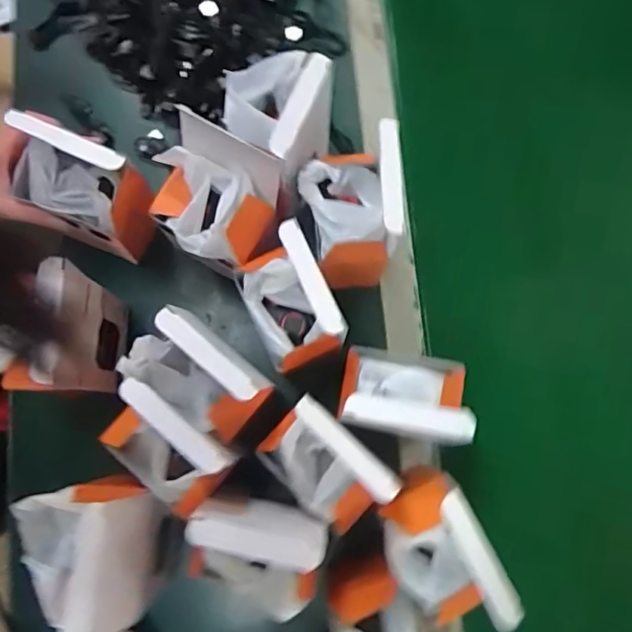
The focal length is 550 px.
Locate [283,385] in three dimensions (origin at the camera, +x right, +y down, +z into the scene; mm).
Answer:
(-33, 72, 570)

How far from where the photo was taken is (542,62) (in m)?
0.828

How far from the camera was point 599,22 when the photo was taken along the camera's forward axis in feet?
2.477

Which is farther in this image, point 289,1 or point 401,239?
point 289,1

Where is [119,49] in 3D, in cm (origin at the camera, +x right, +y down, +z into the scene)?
(-21.9, -29.8, 61.4)

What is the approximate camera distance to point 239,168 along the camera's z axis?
472mm

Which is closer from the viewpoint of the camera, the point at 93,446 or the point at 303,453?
the point at 303,453

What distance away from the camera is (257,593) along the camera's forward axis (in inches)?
16.67

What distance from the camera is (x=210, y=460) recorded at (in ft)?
1.271

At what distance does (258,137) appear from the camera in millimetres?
452

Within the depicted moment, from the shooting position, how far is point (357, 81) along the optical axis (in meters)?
0.650

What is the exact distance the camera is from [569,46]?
795mm

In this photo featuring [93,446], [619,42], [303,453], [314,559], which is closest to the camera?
[314,559]

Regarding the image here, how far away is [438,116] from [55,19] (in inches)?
24.78

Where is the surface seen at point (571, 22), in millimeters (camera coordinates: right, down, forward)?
(360, -413, 772)

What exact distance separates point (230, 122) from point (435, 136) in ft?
2.127

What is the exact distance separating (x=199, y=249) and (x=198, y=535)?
0.227 metres

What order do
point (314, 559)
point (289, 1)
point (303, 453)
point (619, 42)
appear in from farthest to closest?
point (619, 42), point (289, 1), point (303, 453), point (314, 559)

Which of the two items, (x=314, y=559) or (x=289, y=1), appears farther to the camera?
(x=289, y=1)

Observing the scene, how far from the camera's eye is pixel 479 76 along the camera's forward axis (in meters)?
0.893

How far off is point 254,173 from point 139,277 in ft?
0.676

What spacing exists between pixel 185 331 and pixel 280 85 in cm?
22.5

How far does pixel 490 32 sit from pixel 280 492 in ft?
2.428
